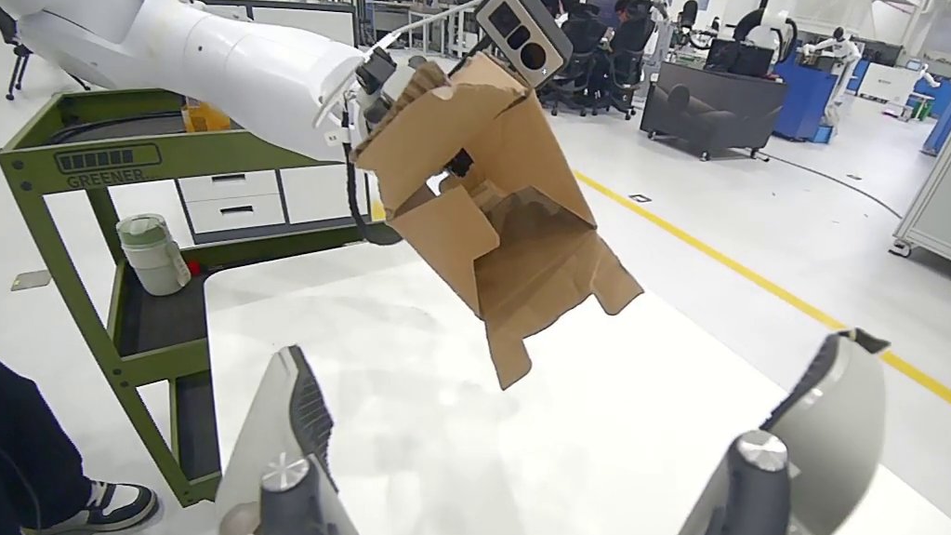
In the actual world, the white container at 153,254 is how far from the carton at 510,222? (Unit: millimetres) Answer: ~846 millimetres.
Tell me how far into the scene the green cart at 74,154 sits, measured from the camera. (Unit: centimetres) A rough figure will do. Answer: ~49 centimetres.
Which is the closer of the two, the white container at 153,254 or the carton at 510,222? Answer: The carton.
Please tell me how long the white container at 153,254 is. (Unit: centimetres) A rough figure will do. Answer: ~15 centimetres.
